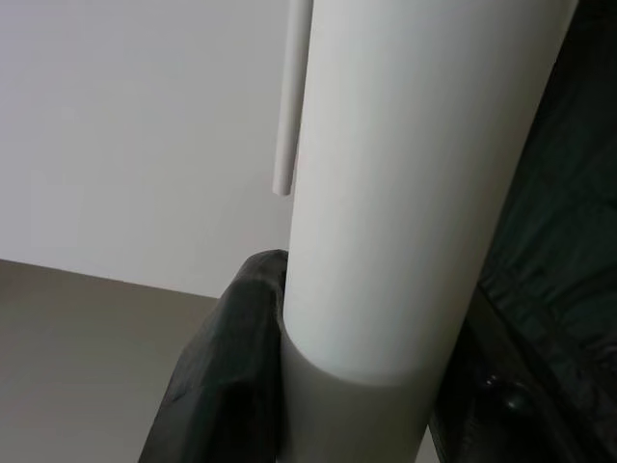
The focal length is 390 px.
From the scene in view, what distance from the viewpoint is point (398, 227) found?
5.5 cm

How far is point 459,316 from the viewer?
0.06 m

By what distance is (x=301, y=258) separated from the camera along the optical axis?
0.204 feet

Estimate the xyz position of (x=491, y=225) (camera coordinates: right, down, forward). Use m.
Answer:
(0.027, -0.001, 0.059)

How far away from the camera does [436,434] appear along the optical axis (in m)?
0.07

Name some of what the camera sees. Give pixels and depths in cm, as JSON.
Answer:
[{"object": "thick white post", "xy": [415, 183], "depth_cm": 5.4}]

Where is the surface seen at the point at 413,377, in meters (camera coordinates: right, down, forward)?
(0.016, 0.023, 0.062)

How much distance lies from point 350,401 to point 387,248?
0.085ft

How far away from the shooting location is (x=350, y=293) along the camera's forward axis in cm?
5.8

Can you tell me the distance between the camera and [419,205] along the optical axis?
0.06m

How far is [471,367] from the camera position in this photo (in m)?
0.06

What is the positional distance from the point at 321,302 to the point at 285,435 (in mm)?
28

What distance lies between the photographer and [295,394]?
0.215 feet

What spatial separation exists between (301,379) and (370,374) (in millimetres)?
12
